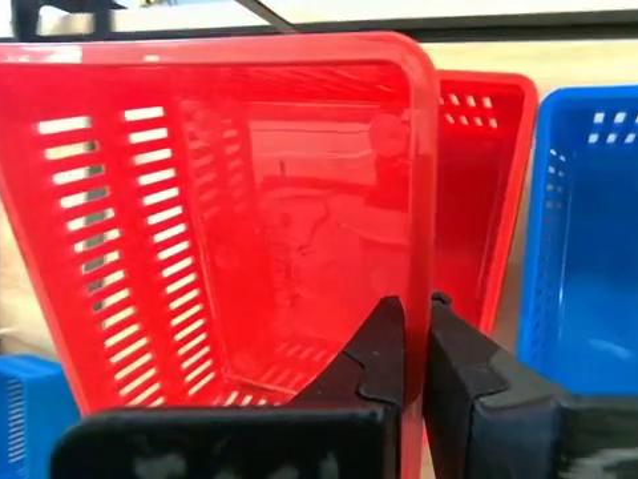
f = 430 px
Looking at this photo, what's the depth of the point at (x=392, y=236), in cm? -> around 15.8 centimeters
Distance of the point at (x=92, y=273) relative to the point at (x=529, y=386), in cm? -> around 14.6 centimeters
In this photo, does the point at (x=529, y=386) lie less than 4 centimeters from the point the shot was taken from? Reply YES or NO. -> NO
